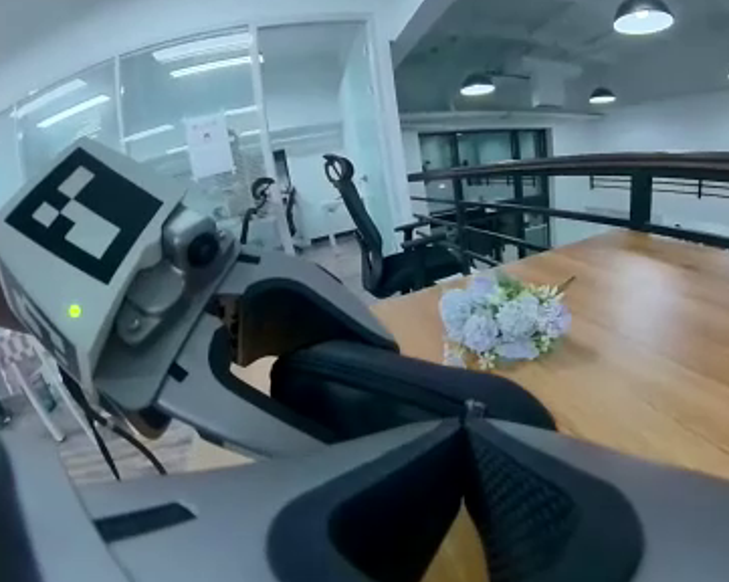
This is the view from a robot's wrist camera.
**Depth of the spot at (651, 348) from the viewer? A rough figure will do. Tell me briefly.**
25 centimeters from the camera.

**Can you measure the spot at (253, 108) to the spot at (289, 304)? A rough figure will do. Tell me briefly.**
About 262 centimeters.

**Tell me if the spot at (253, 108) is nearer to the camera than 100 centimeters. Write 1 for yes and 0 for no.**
0

